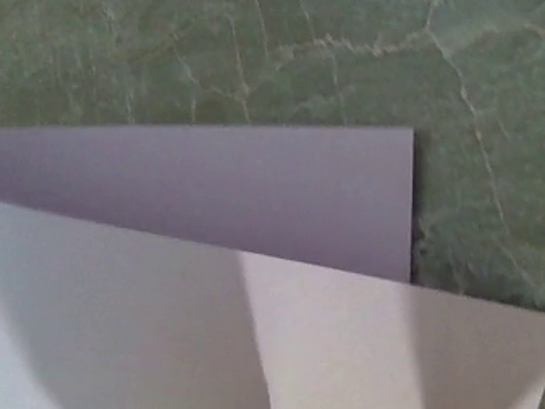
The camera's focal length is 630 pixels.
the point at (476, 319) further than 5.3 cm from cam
Yes
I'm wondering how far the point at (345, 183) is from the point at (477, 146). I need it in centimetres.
It comes to 2.4 cm.
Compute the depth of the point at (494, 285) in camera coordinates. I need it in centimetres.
Looks like 9.3 cm.
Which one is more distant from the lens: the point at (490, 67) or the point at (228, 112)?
The point at (228, 112) is further.
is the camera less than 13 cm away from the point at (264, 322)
Yes
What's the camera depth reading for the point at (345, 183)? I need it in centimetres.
10.8 cm from the camera.
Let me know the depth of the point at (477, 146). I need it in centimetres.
Around 9.5 cm.
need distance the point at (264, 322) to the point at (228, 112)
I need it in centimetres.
Just about 4.9 cm.
